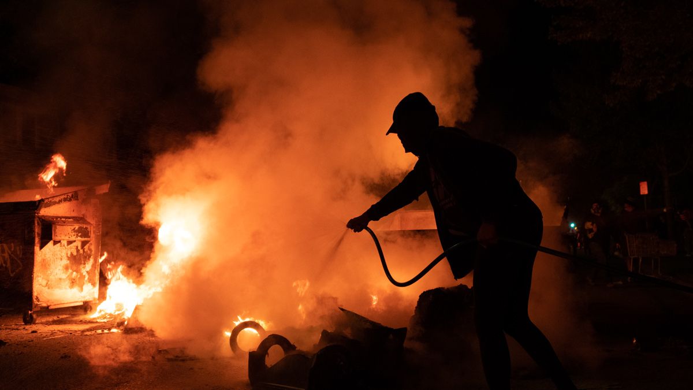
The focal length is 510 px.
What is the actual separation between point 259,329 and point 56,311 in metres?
4.87

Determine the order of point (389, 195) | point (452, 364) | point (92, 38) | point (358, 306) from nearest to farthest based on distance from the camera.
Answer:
1. point (389, 195)
2. point (452, 364)
3. point (358, 306)
4. point (92, 38)

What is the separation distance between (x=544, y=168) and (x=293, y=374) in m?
21.8

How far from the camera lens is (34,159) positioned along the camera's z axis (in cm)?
1095

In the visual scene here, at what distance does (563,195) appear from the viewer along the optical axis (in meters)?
30.2

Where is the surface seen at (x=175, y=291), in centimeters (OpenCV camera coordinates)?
(-188, 106, 562)

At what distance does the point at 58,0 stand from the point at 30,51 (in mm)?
1808

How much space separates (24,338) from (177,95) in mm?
6126

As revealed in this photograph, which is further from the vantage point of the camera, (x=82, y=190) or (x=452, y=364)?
(x=82, y=190)

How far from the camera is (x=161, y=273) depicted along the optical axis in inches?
247

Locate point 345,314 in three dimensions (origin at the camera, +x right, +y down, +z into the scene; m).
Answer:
(-0.01, 0.97, 4.20)

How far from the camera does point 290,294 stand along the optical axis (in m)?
5.64

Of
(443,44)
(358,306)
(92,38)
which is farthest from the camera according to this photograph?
(92,38)

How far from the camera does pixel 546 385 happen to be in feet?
11.4

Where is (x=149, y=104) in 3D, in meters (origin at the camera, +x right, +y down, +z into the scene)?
(-4.19, -1.92, 10.93)

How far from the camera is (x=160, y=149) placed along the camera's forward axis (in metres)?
8.66

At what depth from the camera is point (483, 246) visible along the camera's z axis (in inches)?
98.1

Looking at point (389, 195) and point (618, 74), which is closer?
point (389, 195)

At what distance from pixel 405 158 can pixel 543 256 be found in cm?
261

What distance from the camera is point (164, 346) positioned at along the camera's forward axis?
482 centimetres

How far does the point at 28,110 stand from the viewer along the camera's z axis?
1106cm

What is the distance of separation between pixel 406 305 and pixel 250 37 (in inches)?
162

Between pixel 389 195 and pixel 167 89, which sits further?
pixel 167 89
